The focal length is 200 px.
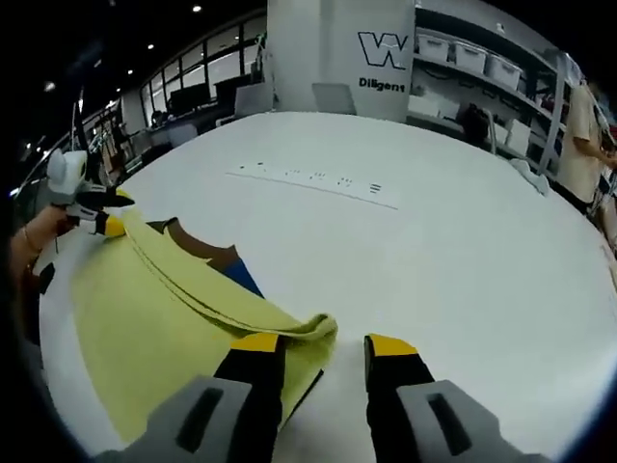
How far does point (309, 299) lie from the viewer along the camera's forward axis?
14.6 centimetres

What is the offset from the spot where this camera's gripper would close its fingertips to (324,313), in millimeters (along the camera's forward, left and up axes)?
(4, 8, 6)

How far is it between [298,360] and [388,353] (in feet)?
0.184

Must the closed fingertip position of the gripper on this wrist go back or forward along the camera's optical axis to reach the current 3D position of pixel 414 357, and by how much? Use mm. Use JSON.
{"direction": "back", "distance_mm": 53}

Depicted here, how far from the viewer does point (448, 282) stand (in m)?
0.156

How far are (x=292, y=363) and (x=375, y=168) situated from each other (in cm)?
28.4

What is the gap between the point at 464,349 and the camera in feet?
0.366

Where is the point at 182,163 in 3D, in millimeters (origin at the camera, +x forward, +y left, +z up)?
(327, 281, 160)

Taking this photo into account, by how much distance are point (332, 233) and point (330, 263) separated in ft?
0.115

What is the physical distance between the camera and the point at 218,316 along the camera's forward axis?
0.424 ft

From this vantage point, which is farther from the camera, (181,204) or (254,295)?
(181,204)

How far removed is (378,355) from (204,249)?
0.545ft

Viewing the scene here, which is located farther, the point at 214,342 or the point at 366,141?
the point at 366,141

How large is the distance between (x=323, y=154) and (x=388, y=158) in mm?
115

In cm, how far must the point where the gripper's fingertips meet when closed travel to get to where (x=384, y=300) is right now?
4.3

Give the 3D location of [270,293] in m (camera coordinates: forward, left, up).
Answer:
(0.148, 0.037, -0.040)

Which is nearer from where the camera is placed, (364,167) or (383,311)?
(383,311)

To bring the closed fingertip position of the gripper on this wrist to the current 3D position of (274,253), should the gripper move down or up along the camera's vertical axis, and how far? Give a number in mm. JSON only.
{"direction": "up", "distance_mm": 45}

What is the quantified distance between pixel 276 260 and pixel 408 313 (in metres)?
0.115

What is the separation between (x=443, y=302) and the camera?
0.142 m

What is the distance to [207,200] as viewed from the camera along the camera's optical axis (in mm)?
232

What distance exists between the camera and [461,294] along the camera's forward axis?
5.74 inches

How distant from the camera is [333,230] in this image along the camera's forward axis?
0.197m

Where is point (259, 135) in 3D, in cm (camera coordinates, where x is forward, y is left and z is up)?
(40.8, 13.7, 24.3)

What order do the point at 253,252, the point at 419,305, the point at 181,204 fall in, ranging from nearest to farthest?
the point at 419,305 → the point at 253,252 → the point at 181,204

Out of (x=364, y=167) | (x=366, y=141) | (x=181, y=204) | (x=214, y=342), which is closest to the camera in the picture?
(x=214, y=342)

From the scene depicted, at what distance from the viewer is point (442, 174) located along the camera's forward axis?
306mm
